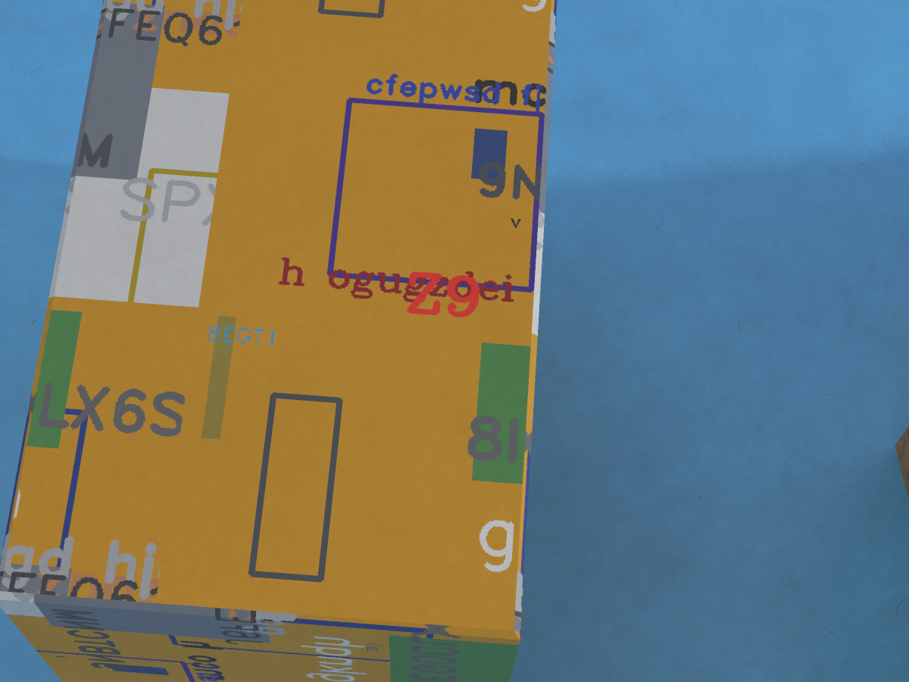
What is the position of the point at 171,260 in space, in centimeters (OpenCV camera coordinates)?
(-3.5, -1.0, 21.6)

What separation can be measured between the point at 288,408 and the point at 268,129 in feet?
0.127

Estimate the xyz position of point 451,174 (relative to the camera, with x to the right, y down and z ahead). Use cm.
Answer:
(0.0, -2.1, 22.2)

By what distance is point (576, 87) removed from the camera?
1.550 feet

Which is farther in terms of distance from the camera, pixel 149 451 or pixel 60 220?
pixel 60 220

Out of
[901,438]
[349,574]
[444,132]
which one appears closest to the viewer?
[349,574]

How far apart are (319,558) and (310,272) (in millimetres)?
37

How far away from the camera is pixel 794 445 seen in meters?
0.432

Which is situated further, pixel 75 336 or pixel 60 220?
pixel 60 220

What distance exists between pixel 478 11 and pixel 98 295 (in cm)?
6.3

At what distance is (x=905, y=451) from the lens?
42.5cm

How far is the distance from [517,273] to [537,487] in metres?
0.215

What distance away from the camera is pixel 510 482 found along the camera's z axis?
20.5cm

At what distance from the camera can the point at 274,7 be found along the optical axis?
0.231 m

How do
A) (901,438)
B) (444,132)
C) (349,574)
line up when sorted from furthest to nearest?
(901,438) > (444,132) > (349,574)

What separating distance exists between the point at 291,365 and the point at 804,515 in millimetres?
242

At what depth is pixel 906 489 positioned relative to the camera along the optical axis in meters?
0.428

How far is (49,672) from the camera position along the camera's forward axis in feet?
1.330

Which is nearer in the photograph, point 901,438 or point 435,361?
point 435,361

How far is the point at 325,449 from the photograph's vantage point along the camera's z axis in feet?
0.678

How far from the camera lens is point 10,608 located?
7.98 inches

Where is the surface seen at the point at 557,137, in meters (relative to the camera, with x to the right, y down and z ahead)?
(0.028, -0.055, 0.466)

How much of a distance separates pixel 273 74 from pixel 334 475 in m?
0.056
